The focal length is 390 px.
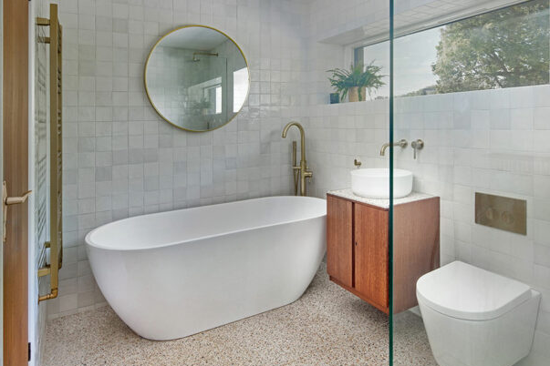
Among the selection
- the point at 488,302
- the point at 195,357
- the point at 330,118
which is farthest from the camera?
the point at 330,118

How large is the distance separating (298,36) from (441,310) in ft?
10.3

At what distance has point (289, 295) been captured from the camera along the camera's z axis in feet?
9.17

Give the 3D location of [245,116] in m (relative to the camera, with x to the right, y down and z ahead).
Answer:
(-0.25, -0.58, 3.38)

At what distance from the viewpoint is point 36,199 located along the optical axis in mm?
1967

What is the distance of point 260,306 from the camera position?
2678 millimetres

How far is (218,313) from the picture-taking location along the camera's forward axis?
2512 millimetres

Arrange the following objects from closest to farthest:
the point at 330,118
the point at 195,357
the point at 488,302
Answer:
1. the point at 488,302
2. the point at 195,357
3. the point at 330,118

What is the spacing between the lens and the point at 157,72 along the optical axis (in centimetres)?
299

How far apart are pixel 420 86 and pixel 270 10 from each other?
284 centimetres

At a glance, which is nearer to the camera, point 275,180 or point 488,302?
point 488,302

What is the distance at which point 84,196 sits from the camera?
2.84 metres

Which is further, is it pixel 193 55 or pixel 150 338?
pixel 193 55

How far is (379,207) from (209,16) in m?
2.07

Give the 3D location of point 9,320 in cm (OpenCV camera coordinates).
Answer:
(-93, 48, 143)

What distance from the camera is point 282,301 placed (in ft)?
9.12

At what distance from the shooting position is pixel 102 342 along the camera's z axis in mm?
2448

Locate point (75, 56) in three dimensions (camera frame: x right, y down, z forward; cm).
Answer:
(-138, -88, 275)

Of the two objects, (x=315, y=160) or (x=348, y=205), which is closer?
(x=348, y=205)

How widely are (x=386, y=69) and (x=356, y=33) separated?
431mm

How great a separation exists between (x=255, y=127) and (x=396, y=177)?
2563 mm

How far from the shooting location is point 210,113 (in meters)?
3.22

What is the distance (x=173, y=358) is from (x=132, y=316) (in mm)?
339
